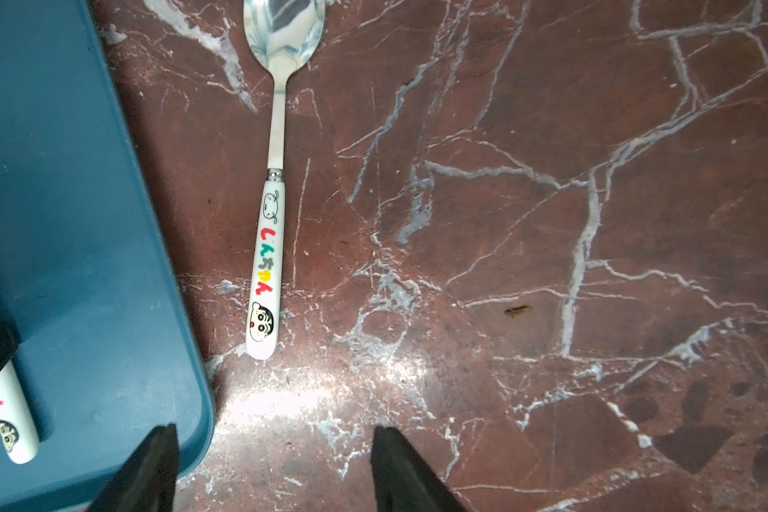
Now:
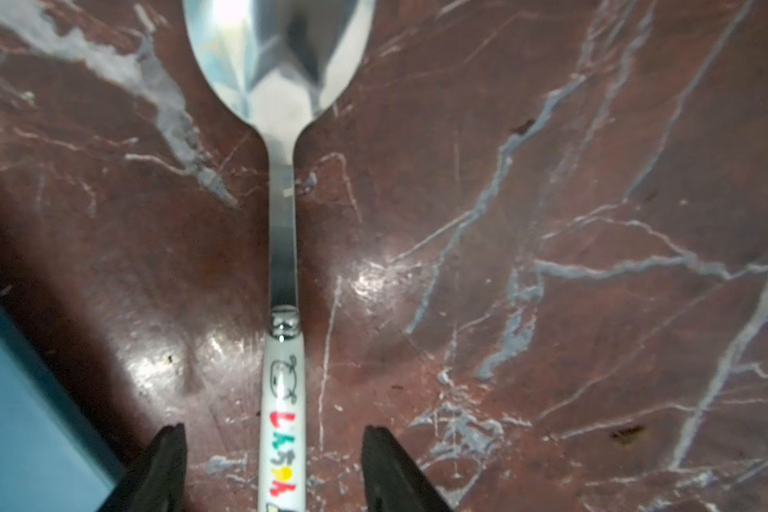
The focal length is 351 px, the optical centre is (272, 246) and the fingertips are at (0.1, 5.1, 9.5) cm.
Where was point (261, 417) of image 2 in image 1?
[256, 239]
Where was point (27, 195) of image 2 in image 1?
[158, 98]
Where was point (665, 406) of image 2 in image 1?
[542, 289]
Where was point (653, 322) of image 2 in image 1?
[514, 215]
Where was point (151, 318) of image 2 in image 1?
[203, 173]
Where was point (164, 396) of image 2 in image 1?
[202, 227]
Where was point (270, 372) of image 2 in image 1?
[263, 203]
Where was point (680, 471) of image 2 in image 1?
[572, 359]
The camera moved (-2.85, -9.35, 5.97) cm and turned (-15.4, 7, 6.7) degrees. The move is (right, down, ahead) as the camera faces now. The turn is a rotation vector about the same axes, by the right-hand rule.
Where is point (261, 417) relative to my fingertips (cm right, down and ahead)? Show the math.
Match in image 1: (256, 239)
Lens distortion: small
Corrected for the turn = (256, 239) rotated by (15.4, -7, -6.7) degrees = (204, 146)
Disparity in y = 146 − 417 = -271 px
Pixels from centre = 146 − 246 = -100 px
Depth = (focal length × move down − pixels from centre × move ahead) ÷ disparity = (351 × (-9.35) − (-100) × 5.97) ÷ (-271) = (-3281.85 − (-597)) ÷ (-271) = -2684.85 ÷ (-271) = 9.9 cm
Right of the camera ≈ -0.3 cm
Down from the camera ≈ 4.5 cm
Offset = (right, down, depth) − fingertips = (-0.3, 4.5, 9.9) − (0.1, 5.1, 9.5) = (-0.4, -0.6, 0.4) cm
Would the fingertips close on that exact spot? maybe
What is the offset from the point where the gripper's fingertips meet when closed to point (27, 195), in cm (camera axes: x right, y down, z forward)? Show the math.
Match in image 1: (158, 98)
Lens distortion: small, but non-square pixels can throw off triangulation
Depth by eye ≈ 8.6 cm
Right of the camera = (x − centre x) × depth ÷ focal length = (27 − 272) × 8.6 ÷ 351 = -6.0 cm
Down from the camera = (y − centre y) × depth ÷ focal length = (195 − 246) × 8.6 ÷ 351 = -1.2 cm
Offset = (right, down, depth) − fingertips = (-6.0, -1.2, 8.6) − (0.1, 5.1, 9.5) = (-6.1, -6.3, -0.9) cm
Would the fingertips close on that exact spot? no
